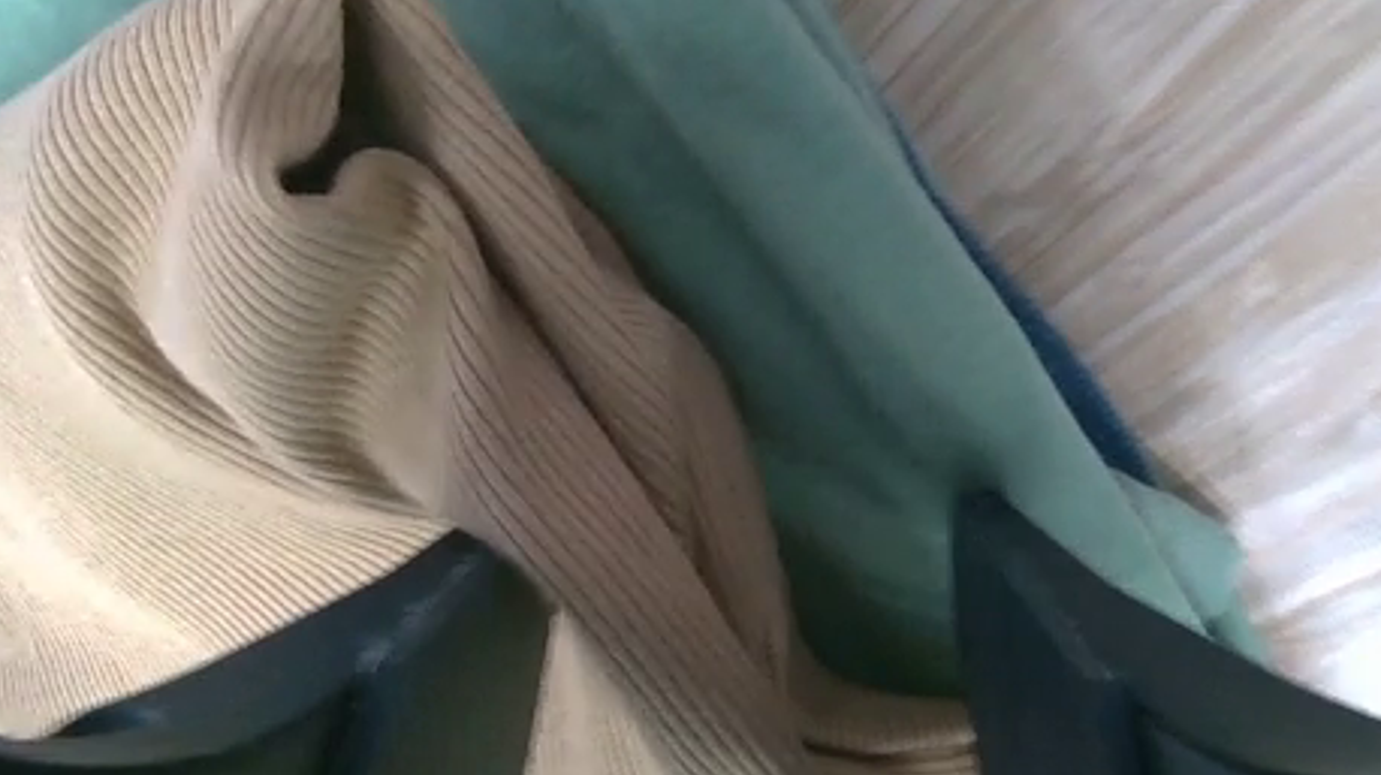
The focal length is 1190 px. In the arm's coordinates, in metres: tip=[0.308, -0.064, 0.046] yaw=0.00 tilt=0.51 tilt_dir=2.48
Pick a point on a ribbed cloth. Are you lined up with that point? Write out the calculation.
Ribbed cloth: pixel (245, 312)
Going straight down, the gripper lands at: (748, 512)
Error right in the picture: about -0.043 m
Error up in the picture: about 0.035 m
Picture right, in the arm's axes = (cos(yaw), sin(yaw)) = (cos(0.00), sin(0.00)) = (1.000, 0.000)
Picture up, in the arm's axes = (-sin(yaw), cos(yaw)) = (0.000, 1.000)
Move = error right * picture right + error up * picture up = -0.043 * (1.000, 0.000) + 0.035 * (0.000, 1.000) = (-0.043, 0.035) m
Target = tip + move = (0.308, -0.064) + (-0.043, 0.035) = (0.265, -0.029) m
Distance to move = sqrt((-0.043)^2 + 0.035^2) = 0.055 m
Lined up (within 0.02 m)? 0.055 >= 0.02, so no
